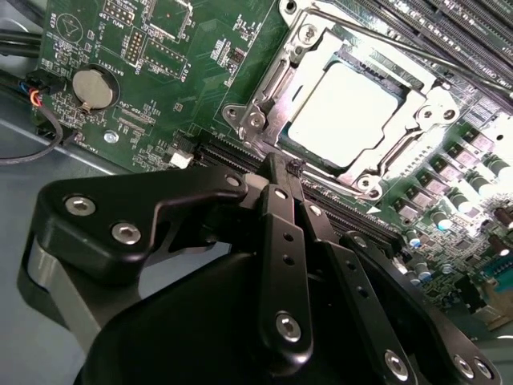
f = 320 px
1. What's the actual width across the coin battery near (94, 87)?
The coin battery near (94, 87) measures 2.3 cm across.
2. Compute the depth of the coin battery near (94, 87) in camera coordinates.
Looking through the camera, the coin battery near (94, 87) is about 15.6 cm away.
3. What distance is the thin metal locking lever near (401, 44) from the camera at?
In camera coordinates, the thin metal locking lever near (401, 44) has a depth of 14.0 cm.
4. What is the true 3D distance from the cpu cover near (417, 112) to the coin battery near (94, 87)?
The direct distance between the cpu cover near (417, 112) and the coin battery near (94, 87) works out to 15.9 cm.
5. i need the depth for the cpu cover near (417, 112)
The camera is separated from the cpu cover near (417, 112) by 15.2 cm.
